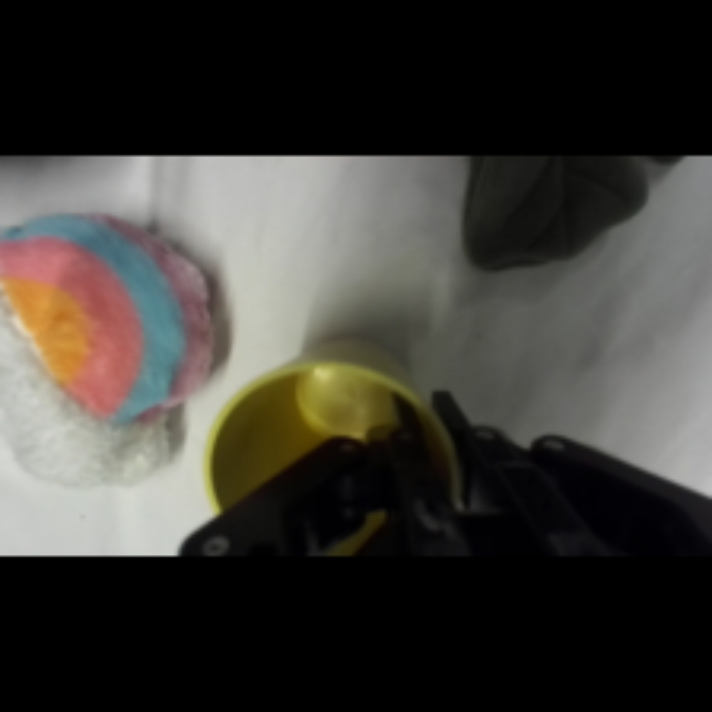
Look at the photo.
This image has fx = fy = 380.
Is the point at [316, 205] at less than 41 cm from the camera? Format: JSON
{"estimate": true}
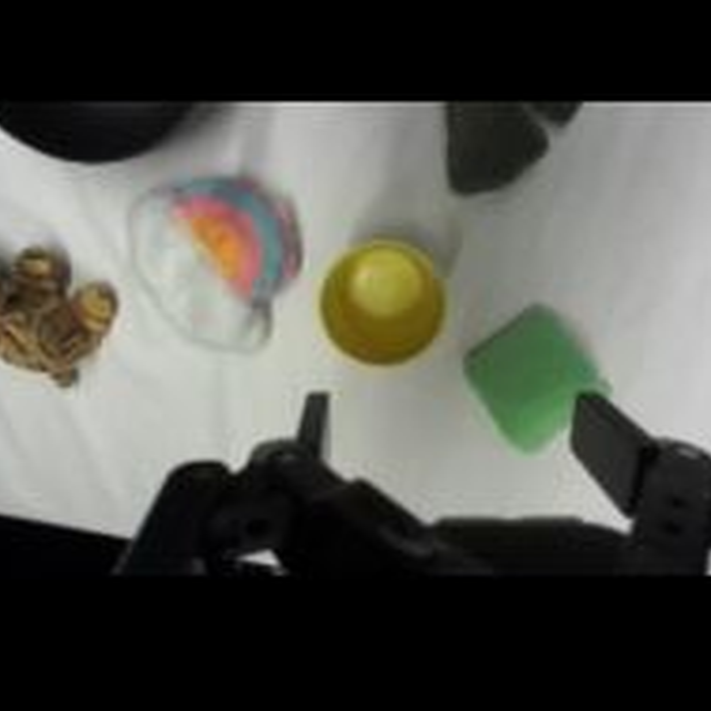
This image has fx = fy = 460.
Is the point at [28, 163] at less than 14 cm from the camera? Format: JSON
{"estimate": false}
